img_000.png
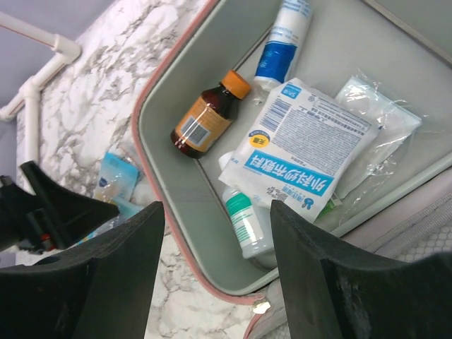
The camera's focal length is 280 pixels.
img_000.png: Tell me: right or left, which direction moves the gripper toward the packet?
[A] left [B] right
B
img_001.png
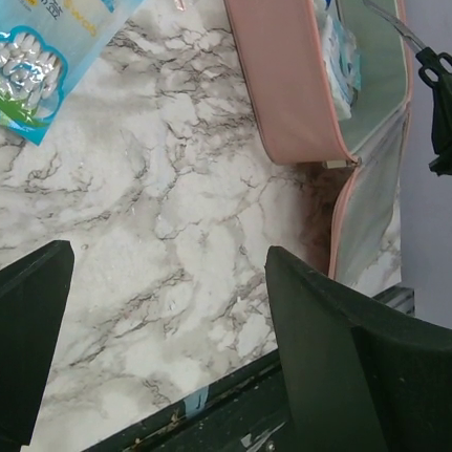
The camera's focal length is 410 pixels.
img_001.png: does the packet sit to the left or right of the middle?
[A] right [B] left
B
